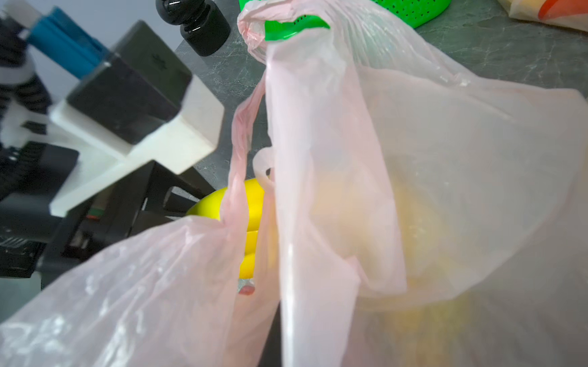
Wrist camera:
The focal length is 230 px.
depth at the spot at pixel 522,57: 22 cm
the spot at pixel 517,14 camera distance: 21 cm
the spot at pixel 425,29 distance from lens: 27 cm
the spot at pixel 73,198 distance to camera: 10 cm
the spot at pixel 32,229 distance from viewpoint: 10 cm
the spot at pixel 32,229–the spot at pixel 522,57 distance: 37 cm
